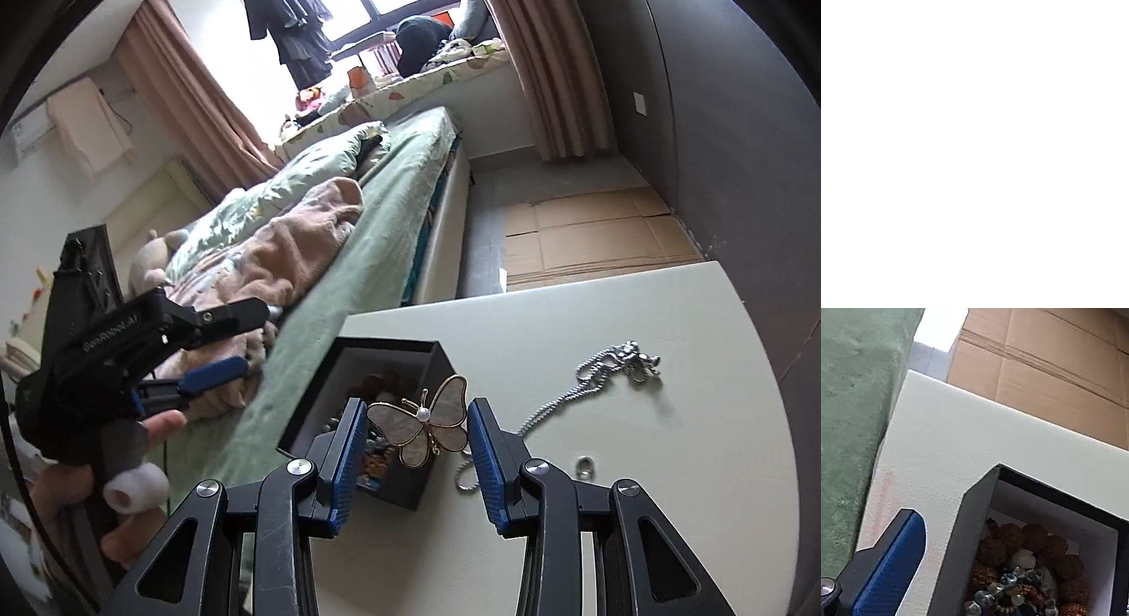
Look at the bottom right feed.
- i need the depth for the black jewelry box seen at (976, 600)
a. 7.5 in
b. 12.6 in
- a.
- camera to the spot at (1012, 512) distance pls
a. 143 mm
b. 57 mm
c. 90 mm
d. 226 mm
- d.
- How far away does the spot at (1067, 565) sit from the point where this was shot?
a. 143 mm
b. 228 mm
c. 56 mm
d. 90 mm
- b.
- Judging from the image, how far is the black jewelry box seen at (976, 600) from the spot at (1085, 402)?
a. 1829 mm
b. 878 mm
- b.
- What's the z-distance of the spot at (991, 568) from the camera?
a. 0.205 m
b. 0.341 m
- a.
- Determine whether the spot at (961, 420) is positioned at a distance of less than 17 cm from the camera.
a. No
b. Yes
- a.
